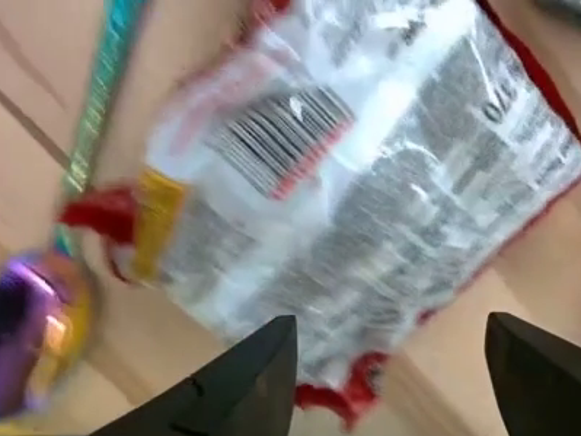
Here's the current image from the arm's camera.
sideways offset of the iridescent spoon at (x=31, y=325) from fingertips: left: 11.1cm
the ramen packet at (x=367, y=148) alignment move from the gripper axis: left: 0.8cm, up: 4.1cm
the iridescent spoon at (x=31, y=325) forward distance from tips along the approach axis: 3.3cm
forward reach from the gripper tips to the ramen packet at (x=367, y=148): 2.1cm
